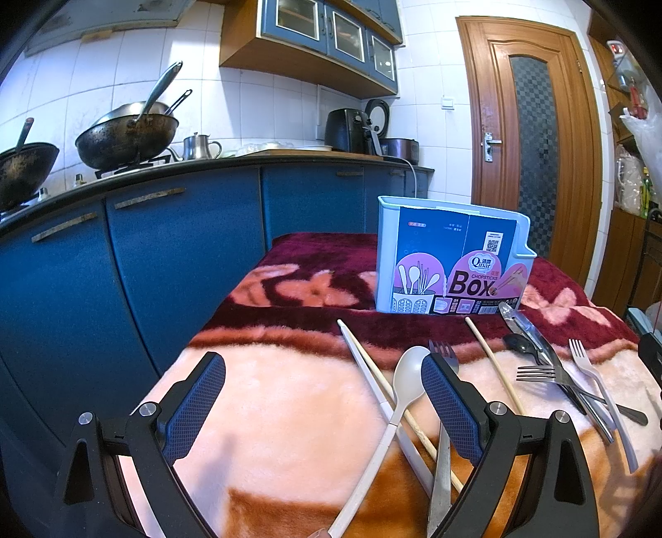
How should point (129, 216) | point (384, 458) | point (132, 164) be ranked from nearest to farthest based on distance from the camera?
point (384, 458), point (129, 216), point (132, 164)

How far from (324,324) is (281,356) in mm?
57

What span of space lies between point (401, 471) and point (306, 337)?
141 millimetres

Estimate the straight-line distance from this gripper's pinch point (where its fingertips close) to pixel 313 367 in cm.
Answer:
6.7

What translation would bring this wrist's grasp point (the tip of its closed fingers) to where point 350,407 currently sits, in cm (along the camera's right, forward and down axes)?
(1.7, 2.3, 4.7)

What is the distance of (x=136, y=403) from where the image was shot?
44.8cm

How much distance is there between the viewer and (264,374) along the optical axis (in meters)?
0.18

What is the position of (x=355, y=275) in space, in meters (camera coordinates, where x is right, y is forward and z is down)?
(0.041, 0.350, -0.011)

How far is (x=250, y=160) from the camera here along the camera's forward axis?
1.740ft

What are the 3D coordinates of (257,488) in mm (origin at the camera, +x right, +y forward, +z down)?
(-36, 99, 109)

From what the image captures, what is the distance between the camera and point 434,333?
0.721ft

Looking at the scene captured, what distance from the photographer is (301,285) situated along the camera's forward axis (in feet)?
1.09

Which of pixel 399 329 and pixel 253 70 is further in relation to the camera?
pixel 253 70

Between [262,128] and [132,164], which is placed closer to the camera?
[132,164]

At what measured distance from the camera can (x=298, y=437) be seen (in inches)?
5.23

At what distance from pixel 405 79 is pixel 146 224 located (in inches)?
67.96

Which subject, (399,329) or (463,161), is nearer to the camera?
(399,329)

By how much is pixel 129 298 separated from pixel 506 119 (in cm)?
179.9

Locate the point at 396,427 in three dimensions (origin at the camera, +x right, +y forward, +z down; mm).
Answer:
(43, 131, 86)

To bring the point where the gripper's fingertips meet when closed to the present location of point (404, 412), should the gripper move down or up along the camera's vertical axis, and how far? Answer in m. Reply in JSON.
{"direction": "down", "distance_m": 0.048}

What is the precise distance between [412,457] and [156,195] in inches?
21.24

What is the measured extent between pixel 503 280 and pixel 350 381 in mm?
193

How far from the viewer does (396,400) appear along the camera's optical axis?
0.492ft

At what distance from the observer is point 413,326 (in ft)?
0.76

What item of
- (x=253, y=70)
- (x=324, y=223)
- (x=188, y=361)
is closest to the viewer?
(x=188, y=361)

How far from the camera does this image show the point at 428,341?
208 millimetres

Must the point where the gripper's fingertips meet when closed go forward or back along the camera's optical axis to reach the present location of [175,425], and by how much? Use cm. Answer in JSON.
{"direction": "back", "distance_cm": 7.0}
